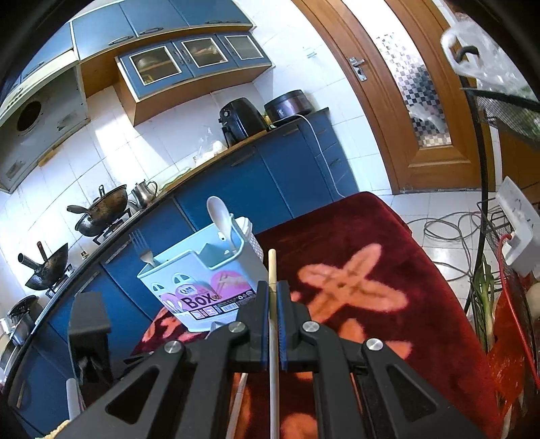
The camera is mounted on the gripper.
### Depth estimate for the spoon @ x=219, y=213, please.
0.277 meters

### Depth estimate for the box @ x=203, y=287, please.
0.263 meters

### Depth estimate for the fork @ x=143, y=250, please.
0.320 meters

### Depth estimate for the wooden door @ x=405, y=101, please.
0.892 meters

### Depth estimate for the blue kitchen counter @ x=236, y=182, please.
0.891 meters

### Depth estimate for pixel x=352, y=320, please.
0.199 meters

